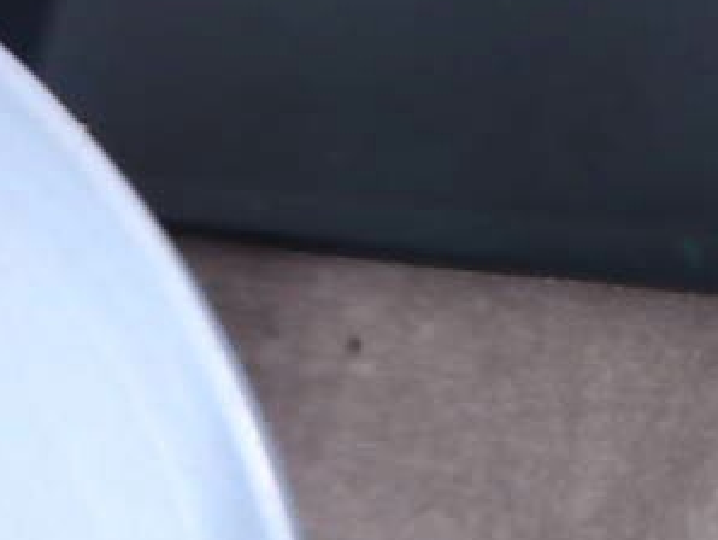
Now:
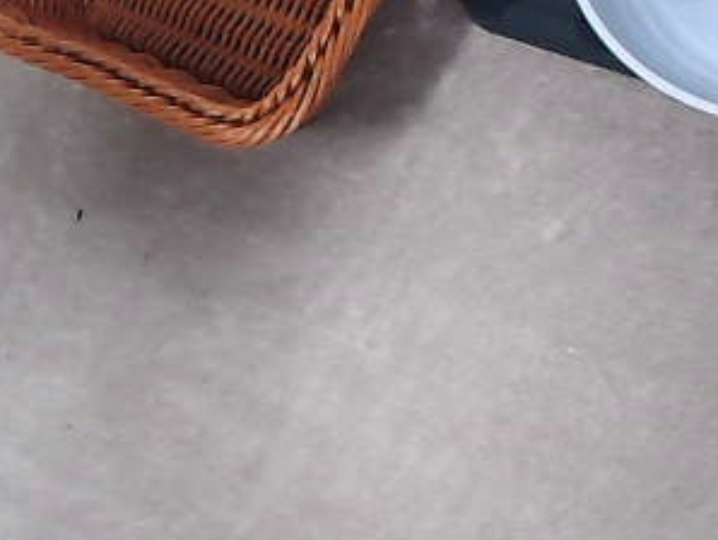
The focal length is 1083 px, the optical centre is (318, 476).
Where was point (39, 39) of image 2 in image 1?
out of view
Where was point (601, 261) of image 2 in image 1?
hidden
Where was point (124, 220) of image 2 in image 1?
out of view
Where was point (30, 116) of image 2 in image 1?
out of view
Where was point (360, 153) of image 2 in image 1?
out of view
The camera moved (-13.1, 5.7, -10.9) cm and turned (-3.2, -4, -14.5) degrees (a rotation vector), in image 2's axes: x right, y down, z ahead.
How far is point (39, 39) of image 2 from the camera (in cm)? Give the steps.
Match in image 1: out of view, so can't triangulate
Depth ~ 43.9 cm
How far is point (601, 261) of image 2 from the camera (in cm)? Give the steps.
Match in image 1: hidden, so can't triangulate
Depth ~ 40.5 cm
